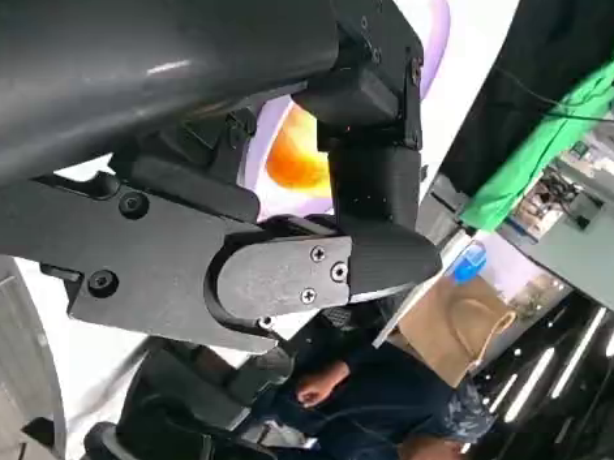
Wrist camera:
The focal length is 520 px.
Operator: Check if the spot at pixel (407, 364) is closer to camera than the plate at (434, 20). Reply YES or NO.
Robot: NO
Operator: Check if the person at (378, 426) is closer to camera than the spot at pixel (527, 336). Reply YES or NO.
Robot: YES
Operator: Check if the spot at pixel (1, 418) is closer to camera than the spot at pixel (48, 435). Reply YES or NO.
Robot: NO
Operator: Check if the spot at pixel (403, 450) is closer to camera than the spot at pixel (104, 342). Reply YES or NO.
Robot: NO
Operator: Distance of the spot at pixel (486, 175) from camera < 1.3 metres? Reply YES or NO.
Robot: YES
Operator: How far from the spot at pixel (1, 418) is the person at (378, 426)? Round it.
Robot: I get 1.1 metres.
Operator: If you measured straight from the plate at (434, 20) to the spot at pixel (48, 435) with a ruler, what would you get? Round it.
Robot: About 0.4 metres, straight-line.
